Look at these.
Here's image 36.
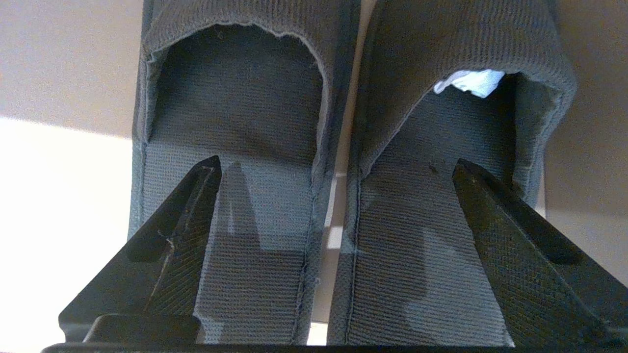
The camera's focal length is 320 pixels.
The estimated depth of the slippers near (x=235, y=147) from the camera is one hundred forty-seven millimetres.
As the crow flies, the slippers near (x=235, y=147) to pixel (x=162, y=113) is thirty-seven millimetres.
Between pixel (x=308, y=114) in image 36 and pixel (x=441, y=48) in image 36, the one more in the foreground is pixel (x=441, y=48) in image 36.
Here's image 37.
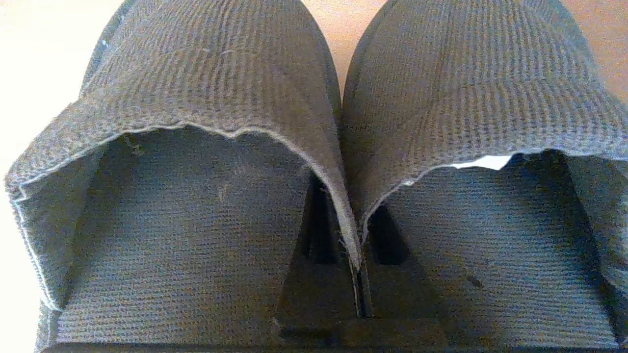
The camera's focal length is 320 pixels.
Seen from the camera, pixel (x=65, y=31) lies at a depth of two hundred twenty-seven millimetres.
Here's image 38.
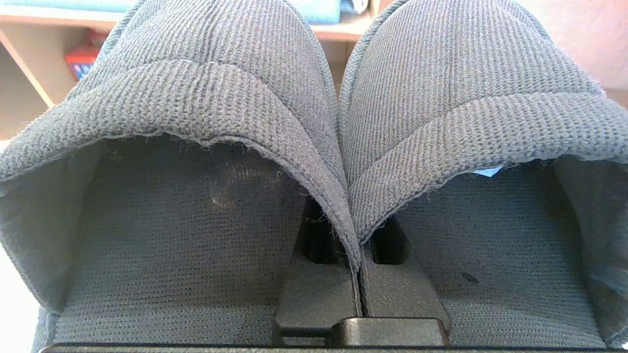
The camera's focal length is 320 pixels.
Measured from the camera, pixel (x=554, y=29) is one thousand one hundred twenty-six millimetres away.
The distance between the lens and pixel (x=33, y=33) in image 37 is two hundred twenty-seven millimetres.
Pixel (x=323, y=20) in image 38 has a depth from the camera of six hundred fifty-five millimetres.
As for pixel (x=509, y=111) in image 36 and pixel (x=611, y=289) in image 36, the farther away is pixel (x=509, y=111) in image 36.
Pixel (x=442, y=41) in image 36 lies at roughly one hundred twenty-one millimetres from the camera.
